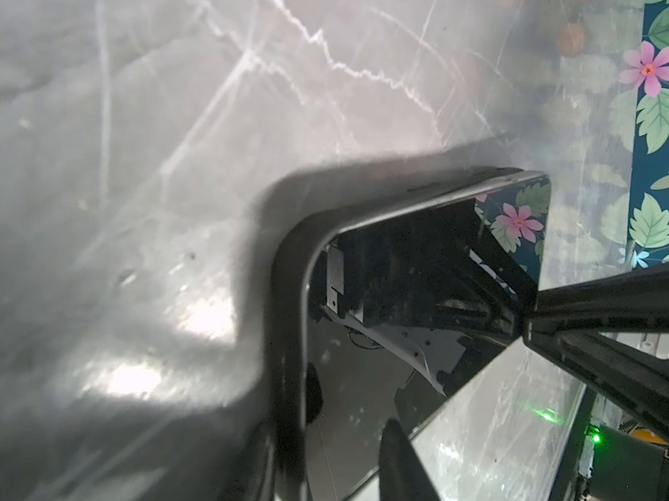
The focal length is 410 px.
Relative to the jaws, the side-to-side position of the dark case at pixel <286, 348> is 9 millimeters to the left.
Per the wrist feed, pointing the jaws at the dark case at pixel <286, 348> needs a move up.
